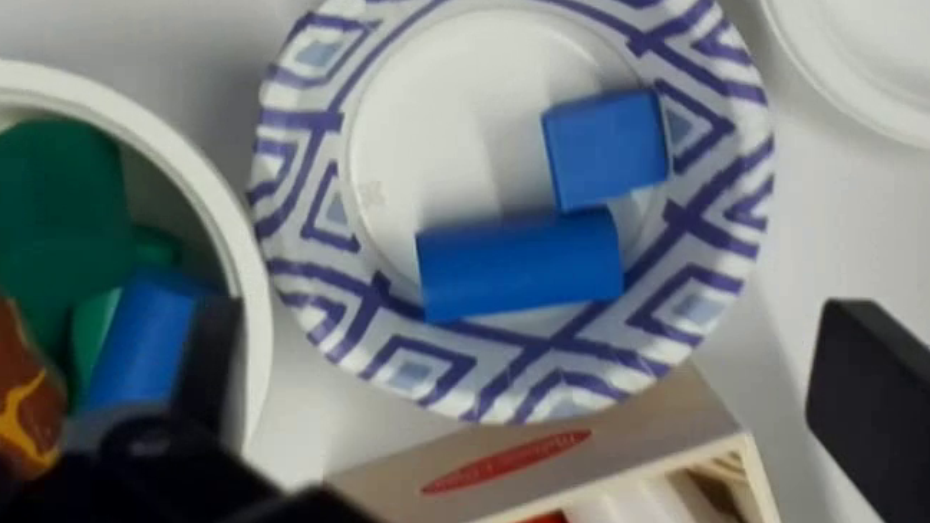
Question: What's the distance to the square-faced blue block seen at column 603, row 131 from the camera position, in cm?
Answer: 32.3 centimeters.

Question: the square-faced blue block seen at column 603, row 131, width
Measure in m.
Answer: 0.036 meters.

